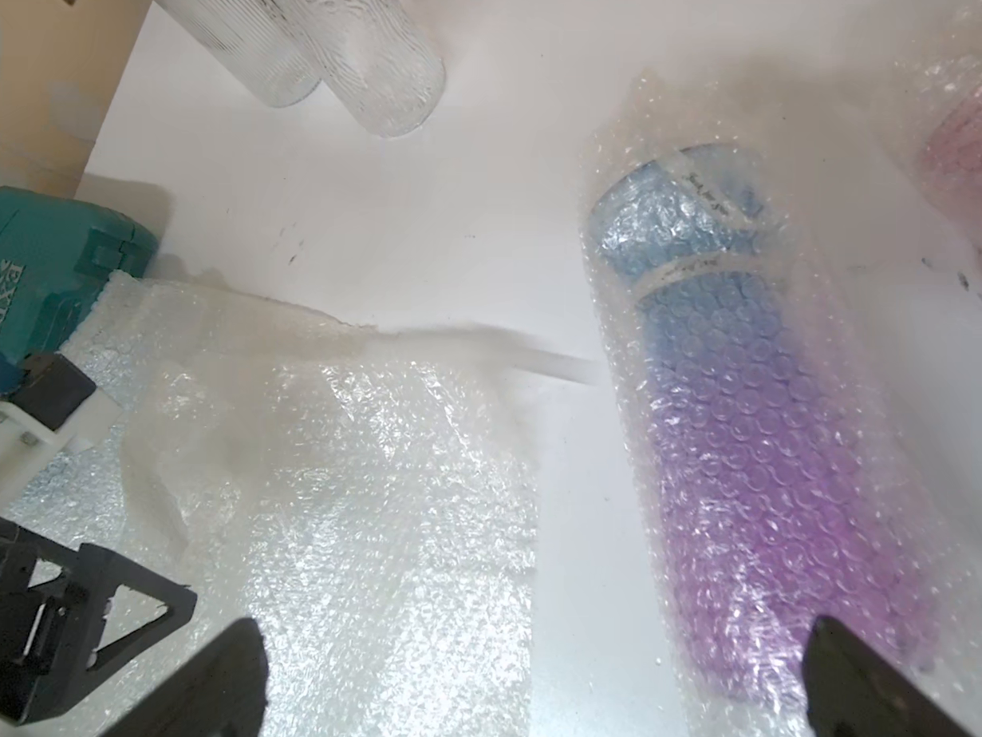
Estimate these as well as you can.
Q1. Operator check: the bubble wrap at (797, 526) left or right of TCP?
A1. right

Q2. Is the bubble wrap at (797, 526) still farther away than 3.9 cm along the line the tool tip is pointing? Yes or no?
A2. yes

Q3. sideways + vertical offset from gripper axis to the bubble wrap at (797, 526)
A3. 10.8 cm right, then 6.1 cm down

